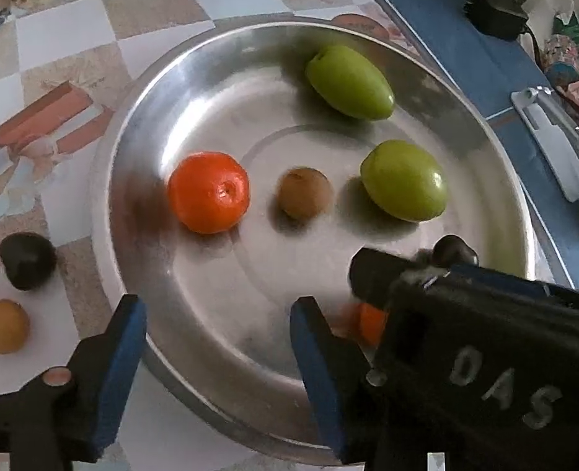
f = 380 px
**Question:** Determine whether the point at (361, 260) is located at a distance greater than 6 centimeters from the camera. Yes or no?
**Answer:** yes

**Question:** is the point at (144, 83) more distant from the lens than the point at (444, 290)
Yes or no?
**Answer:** yes

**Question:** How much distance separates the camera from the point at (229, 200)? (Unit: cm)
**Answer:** 16.0

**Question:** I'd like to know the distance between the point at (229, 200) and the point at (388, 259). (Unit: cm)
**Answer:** 7.1

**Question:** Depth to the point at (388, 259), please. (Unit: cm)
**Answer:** 13.1

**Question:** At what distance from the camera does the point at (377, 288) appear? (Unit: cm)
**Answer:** 13.2

